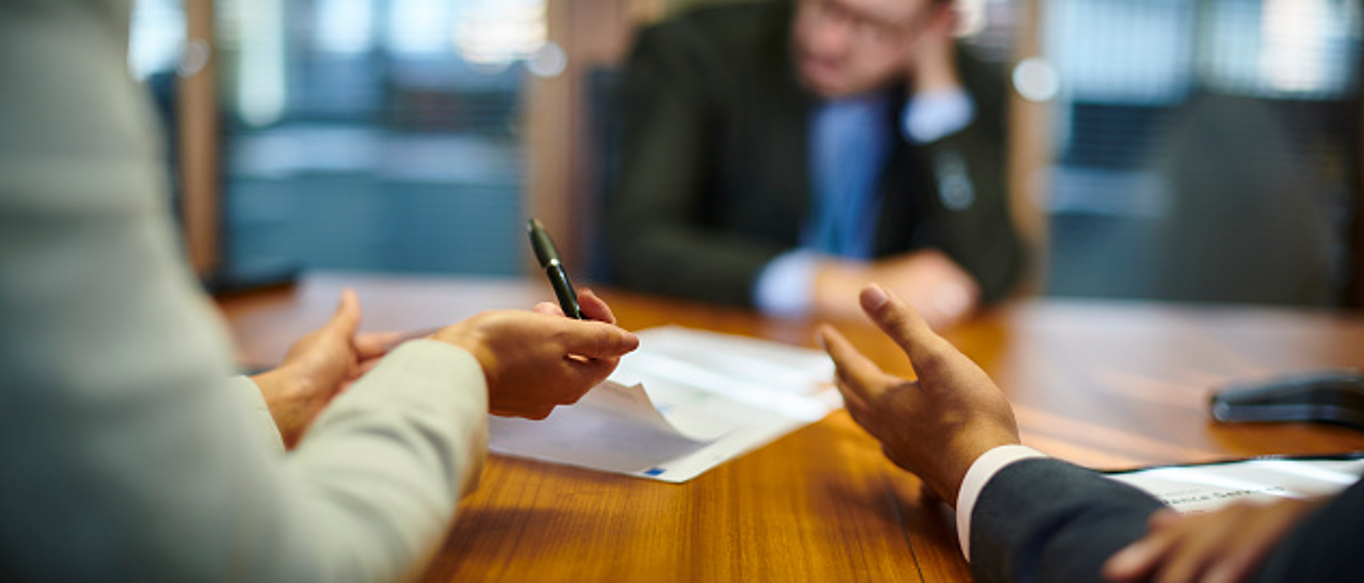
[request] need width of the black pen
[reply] 1.3 cm.
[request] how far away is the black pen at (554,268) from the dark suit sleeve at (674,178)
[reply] 105.1 cm.
